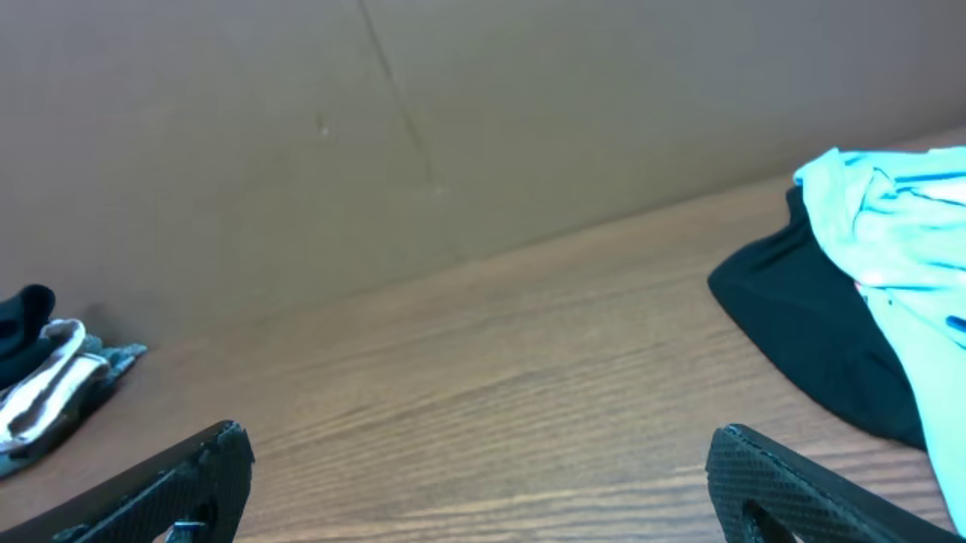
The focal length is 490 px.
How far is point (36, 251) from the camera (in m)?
0.680
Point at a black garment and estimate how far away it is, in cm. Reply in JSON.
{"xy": [782, 291], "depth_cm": 37.3}
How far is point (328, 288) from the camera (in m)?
0.688
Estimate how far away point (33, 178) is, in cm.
62.0
